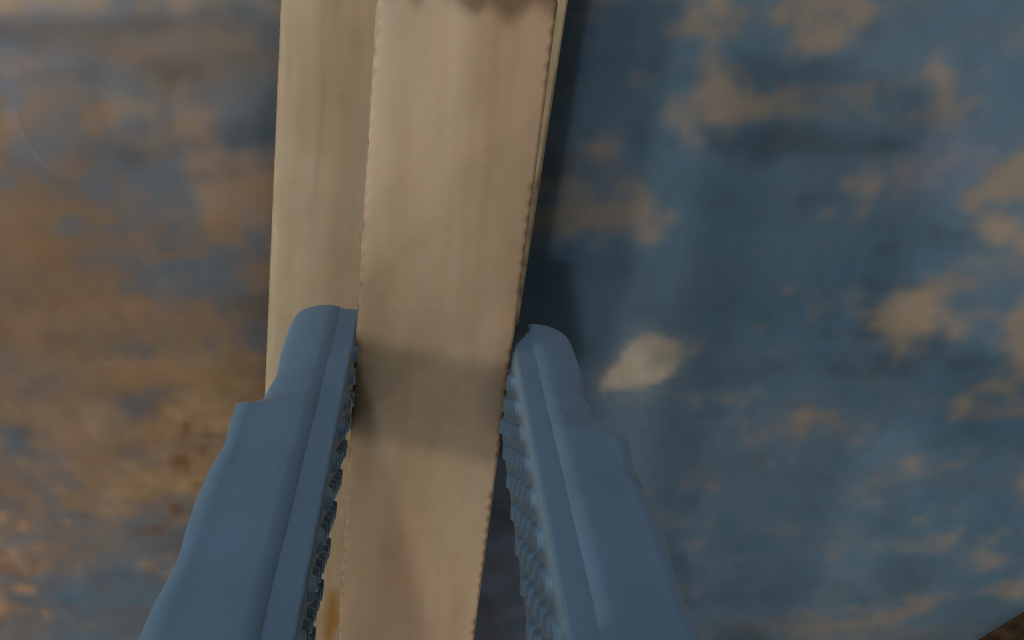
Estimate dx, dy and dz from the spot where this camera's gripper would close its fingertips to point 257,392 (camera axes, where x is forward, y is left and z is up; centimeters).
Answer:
(5.1, 4.6, -1.0)

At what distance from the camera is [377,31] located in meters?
0.13

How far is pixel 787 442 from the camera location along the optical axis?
0.24 meters

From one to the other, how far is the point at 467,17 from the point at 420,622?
4.33 inches

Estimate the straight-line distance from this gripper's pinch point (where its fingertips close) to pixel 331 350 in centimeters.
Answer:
2.6

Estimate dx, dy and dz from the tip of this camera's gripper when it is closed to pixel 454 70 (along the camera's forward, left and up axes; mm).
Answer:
(-31, -6, 44)

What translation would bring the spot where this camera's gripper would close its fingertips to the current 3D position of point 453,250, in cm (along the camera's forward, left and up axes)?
(-2.1, -0.5, 1.8)

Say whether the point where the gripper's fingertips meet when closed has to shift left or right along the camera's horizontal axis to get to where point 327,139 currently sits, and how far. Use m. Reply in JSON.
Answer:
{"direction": "left", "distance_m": 0.021}

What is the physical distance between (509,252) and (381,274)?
2.1 centimetres

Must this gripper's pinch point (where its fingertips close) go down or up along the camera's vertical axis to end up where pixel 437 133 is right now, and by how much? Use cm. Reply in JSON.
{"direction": "up", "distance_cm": 3.5}

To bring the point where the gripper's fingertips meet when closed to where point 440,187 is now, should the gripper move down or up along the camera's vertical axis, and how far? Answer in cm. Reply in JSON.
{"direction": "up", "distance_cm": 2.7}

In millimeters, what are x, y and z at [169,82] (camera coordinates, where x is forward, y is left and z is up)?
(190, 70, 49)

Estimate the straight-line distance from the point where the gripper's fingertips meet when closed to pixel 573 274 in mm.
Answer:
57

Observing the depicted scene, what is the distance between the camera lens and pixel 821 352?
0.742 ft

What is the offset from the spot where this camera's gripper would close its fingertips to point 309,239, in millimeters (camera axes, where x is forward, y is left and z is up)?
(21, 27, 23)

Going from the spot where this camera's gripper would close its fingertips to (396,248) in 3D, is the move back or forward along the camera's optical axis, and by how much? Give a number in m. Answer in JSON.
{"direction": "back", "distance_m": 0.022}

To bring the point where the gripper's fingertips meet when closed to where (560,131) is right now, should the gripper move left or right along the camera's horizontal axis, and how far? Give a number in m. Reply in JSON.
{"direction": "right", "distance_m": 0.025}

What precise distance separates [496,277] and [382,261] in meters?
0.02

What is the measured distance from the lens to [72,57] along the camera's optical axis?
186 millimetres

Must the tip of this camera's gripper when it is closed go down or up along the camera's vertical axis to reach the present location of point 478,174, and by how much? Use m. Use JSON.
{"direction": "up", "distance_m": 0.029}
